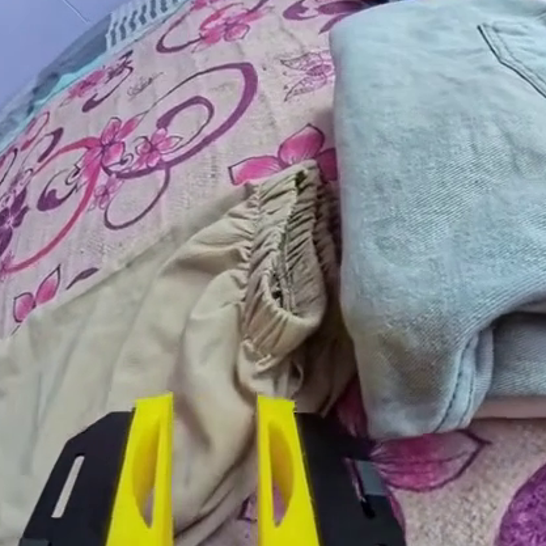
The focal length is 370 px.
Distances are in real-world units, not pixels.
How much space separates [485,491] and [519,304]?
0.322 feet

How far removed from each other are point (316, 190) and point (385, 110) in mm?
65

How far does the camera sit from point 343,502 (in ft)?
0.236

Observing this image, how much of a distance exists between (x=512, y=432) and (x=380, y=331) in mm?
94

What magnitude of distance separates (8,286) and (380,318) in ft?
1.580

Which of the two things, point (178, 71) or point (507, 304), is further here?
point (178, 71)

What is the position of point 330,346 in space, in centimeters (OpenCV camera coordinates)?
(2.9, 3.5, 18.0)

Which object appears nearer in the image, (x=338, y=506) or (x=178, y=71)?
(x=338, y=506)

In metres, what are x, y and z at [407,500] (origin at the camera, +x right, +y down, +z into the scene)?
(0.068, 0.100, 0.146)

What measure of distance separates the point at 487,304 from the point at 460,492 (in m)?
0.102

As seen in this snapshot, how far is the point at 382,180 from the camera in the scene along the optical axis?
0.147 m

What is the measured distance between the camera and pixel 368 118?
0.564ft

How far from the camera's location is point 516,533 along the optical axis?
119 millimetres

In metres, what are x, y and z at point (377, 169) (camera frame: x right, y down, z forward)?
(0.042, -0.043, 0.151)

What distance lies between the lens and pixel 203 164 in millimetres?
342

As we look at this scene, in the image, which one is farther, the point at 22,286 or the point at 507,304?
the point at 22,286

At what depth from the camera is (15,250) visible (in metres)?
0.454

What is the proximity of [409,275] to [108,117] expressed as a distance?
53.5 centimetres

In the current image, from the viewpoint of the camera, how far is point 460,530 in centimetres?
13.0

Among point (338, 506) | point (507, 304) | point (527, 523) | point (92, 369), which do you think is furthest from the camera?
point (92, 369)

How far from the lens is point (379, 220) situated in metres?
0.137

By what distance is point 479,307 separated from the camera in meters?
0.098

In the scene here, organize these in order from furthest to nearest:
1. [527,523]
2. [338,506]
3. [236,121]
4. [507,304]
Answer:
[236,121] > [527,523] > [507,304] > [338,506]
